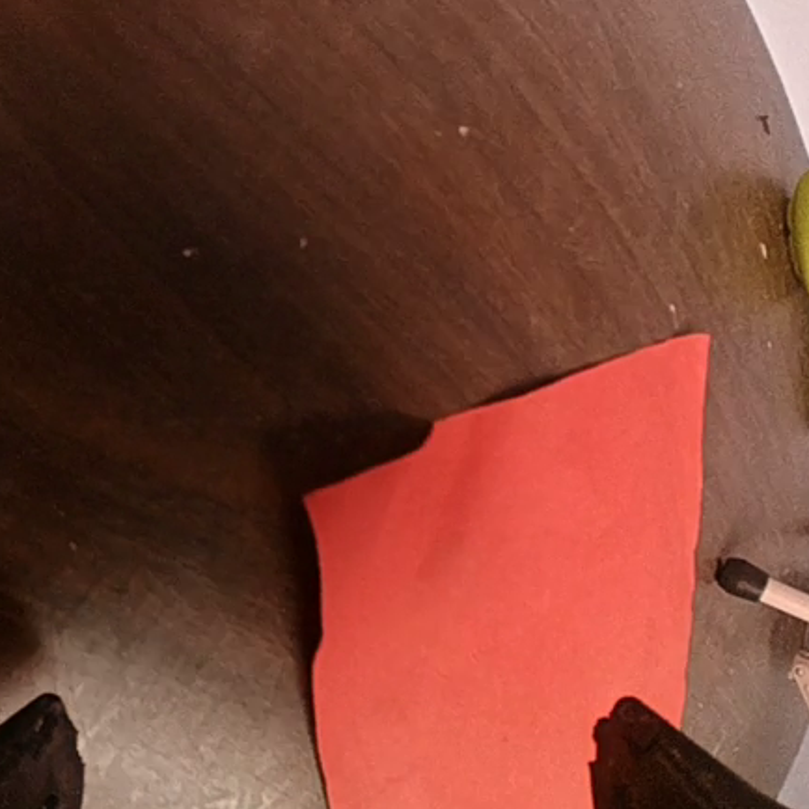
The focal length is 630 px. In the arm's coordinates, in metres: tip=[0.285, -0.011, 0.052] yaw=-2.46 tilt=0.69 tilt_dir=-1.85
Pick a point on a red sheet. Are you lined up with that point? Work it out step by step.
Red sheet: at (507, 567)
Where the gripper would land if lowered straight down: (228, 654)
Error right in the picture ≈ 0.088 m
Error up in the picture ≈ 0.006 m
Picture right, in the arm's axes = (cos(yaw), sin(yaw)) = (cos(-2.46), sin(-2.46)) = (-0.777, -0.630)
Picture up, in the arm's axes = (-sin(yaw), cos(yaw)) = (0.630, -0.777)
Move = error right · picture right + error up · picture up = 0.088 · (-0.777, -0.630) + 0.006 · (0.630, -0.777) = (-0.065, -0.060) m
Target = tip + move = (0.285, -0.011) + (-0.065, -0.060) = (0.220, -0.071) m
Length of the move = √((-0.065)² + (-0.060)²) = 0.088 m
Lined up (within 0.02 m)? 0.088 ≥ 0.02, so no
